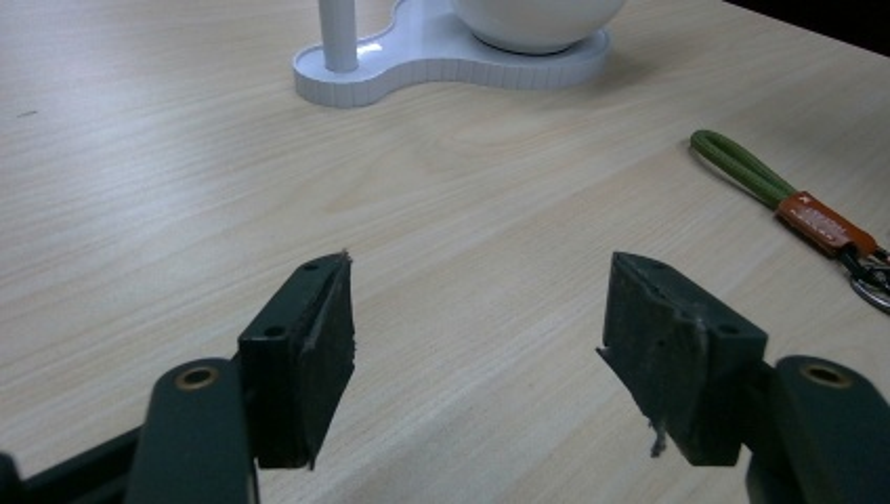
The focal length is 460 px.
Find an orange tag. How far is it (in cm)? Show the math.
Location: (802, 211)
Endpoints: (816, 243), (836, 213)
Size in pixels = √((836 - 816)² + (243 - 213)²) = 36 px
True size ≈ 1.7 cm
Depth = focal length · true size / size in pixels = 460 · 1.7 / 36 = 21.7 cm
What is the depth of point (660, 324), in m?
0.079
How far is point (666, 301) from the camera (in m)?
0.079
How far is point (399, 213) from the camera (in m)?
0.208
